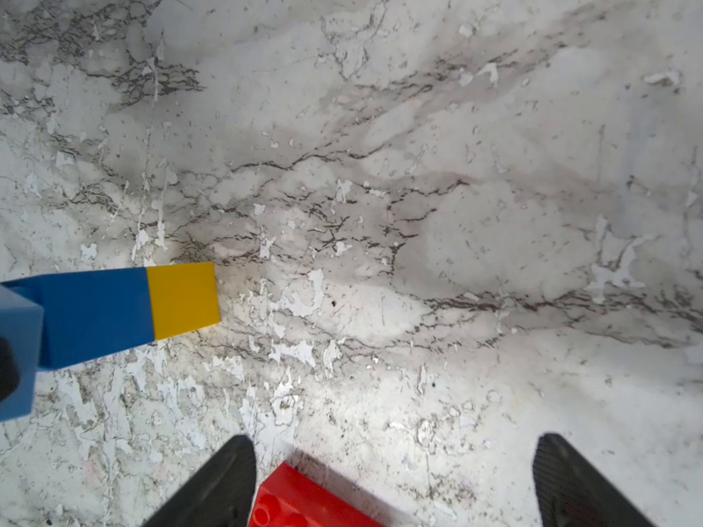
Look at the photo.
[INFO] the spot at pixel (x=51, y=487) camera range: 0.271 m
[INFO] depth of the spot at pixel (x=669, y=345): 0.121 m
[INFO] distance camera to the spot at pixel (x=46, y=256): 0.259 m
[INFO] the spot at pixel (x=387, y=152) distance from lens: 0.160 m
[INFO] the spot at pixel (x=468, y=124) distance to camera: 0.145 m
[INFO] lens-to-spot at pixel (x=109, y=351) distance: 0.149 m
